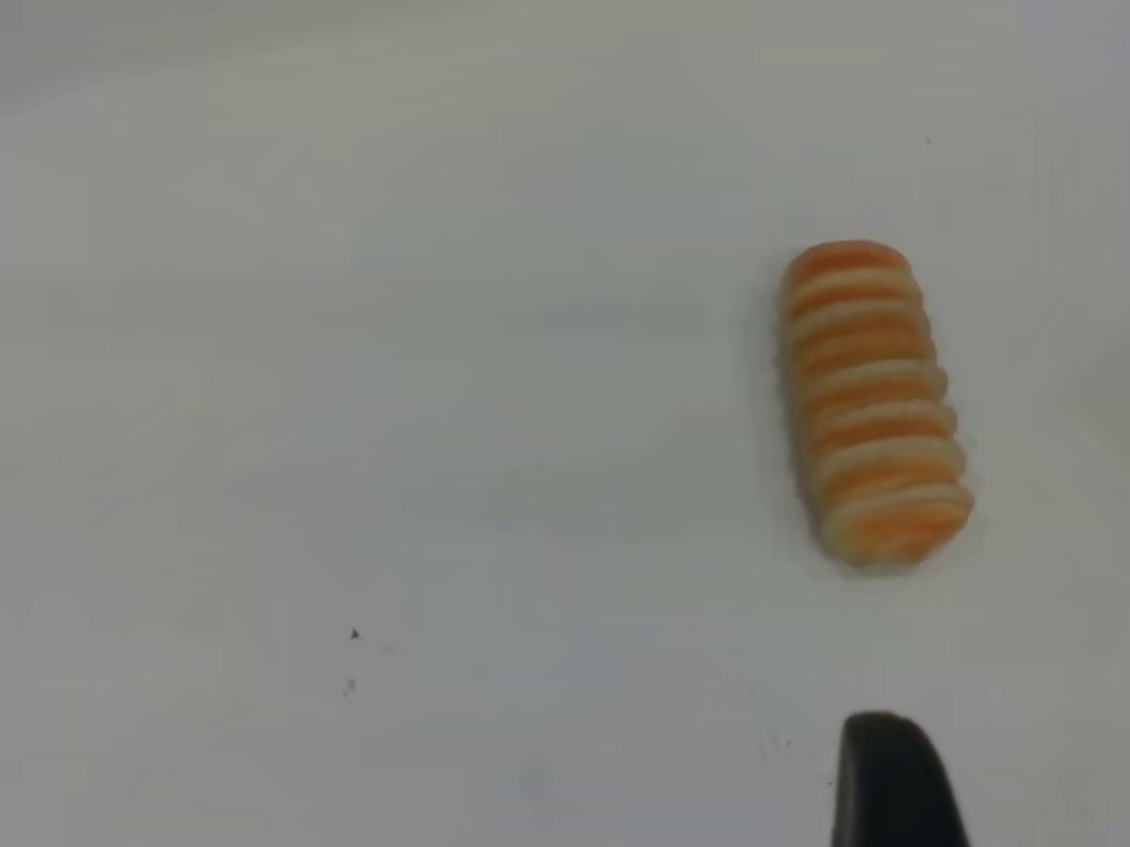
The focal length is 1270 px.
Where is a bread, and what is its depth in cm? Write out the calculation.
Position in the image: (875, 401)
Edge pixels: (835, 244), (900, 567)
Apparent size = sqrt((900 - 835)**2 + (567 - 244)**2) = 329 px
True size ~ 14.6 cm
Distance = focal length * true size / apparent size = 1270 * 14.6 / 329 = 56.4 cm
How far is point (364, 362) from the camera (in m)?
0.560
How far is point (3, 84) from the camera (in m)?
0.618
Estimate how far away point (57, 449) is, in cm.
53.7
